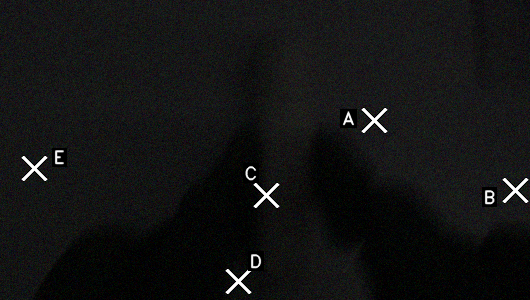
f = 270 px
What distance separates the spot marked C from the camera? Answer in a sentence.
I'd say 3.7 inches.
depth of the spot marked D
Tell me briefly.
3.9 inches from the camera.
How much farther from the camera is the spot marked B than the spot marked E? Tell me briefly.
Close to 2.8 inches.
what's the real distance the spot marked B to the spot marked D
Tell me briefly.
Around 6.8 inches.
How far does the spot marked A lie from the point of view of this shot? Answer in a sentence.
The camera is 5.3 inches from the spot marked A.
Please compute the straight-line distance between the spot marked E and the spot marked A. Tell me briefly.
5.5 inches
